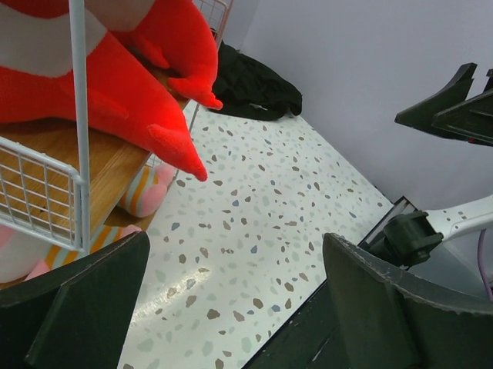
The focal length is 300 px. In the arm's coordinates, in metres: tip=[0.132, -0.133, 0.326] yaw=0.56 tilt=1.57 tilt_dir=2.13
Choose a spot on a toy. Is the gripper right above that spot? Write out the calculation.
Toy: at (132, 108)
Going straight down, the gripper lands at: (145, 366)
Offset right in the picture: about -0.073 m
Offset up in the picture: about 0.105 m
Picture right, in the arm's axes = (cos(yaw), sin(yaw)) = (cos(0.56), sin(0.56)) = (0.847, 0.531)
Picture up, in the arm's axes = (-sin(yaw), cos(yaw)) = (-0.531, 0.847)
Move = offset right * picture right + offset up * picture up = -0.073 * (0.847, 0.531) + 0.105 * (-0.531, 0.847) = (-0.118, 0.050) m
Goal = tip + move = (0.132, -0.133) + (-0.118, 0.050) = (0.014, -0.083) m
Length of the move = sqrt((-0.118)^2 + 0.050^2) = 0.128 m
Lined up (within 0.02 m)? 0.128 >= 0.02, so no
